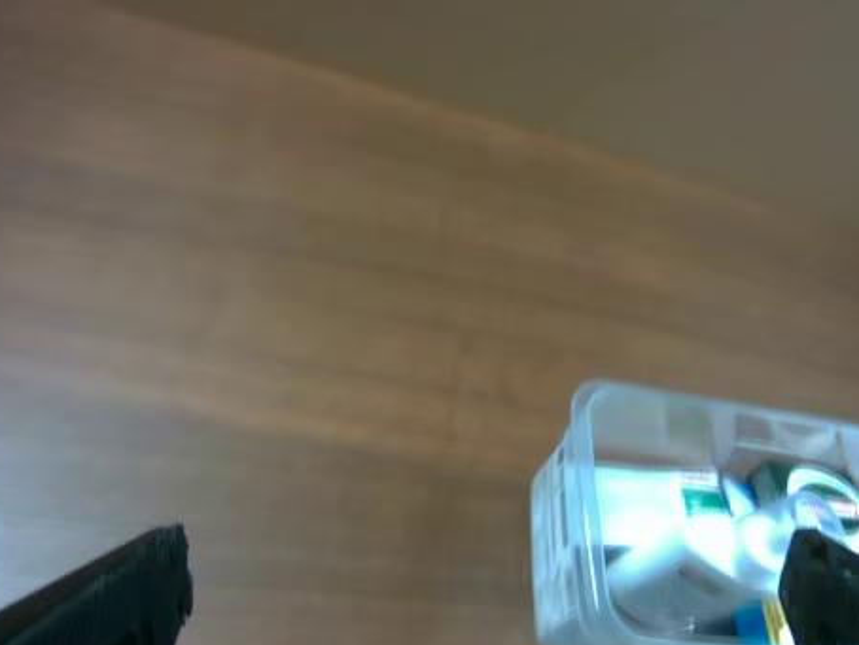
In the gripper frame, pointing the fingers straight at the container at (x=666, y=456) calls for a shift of 10.8 centimeters right and 15.7 centimeters down.
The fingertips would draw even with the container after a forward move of 23.8 centimeters.
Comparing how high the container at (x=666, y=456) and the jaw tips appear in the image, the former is higher.
